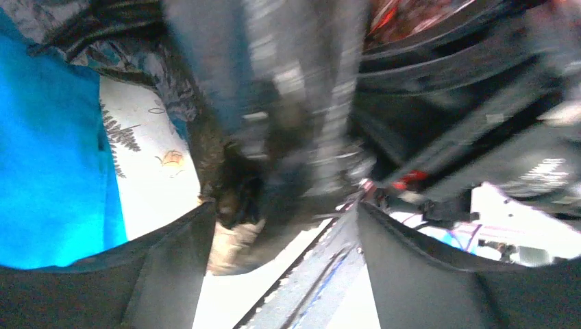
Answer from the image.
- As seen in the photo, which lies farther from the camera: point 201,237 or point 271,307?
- Point 271,307
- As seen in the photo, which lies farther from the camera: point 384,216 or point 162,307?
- Point 384,216
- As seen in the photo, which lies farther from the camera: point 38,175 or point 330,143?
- Point 38,175
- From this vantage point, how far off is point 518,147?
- 11.6 cm
